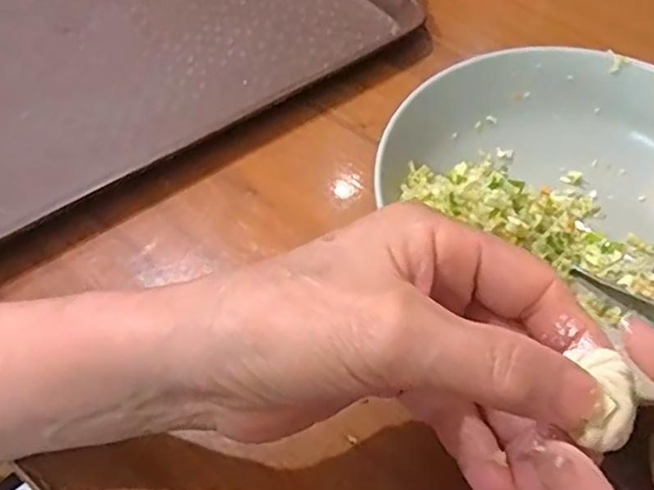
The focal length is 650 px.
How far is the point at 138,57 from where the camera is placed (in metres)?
0.414

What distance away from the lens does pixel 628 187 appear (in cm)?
34.9

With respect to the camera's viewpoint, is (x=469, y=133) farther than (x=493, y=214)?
Yes

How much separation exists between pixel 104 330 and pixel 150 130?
198 millimetres

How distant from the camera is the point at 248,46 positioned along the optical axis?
1.390 ft

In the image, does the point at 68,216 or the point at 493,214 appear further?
the point at 68,216

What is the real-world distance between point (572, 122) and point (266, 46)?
0.649ft

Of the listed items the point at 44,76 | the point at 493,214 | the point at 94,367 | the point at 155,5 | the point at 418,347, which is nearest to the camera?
the point at 418,347

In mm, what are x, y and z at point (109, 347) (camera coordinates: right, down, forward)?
(-66, 31, 200)

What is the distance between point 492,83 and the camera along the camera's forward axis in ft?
1.147

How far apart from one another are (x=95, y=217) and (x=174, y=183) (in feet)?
0.146

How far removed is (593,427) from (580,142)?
219mm

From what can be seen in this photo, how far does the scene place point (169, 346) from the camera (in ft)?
0.632

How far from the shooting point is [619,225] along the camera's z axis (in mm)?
335

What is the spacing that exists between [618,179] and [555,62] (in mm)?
72

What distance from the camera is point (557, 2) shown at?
100.2cm

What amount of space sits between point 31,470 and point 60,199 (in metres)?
0.131

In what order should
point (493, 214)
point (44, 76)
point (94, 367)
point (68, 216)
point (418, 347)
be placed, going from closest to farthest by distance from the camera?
point (418, 347)
point (94, 367)
point (493, 214)
point (68, 216)
point (44, 76)

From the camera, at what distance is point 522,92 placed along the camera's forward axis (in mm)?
358

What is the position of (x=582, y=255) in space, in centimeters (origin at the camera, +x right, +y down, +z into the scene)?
(12.6, 0.5, 31.7)

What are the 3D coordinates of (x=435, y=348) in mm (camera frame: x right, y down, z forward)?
(29, 27, 170)

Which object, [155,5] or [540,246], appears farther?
[155,5]

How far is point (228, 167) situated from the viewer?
36.9 cm
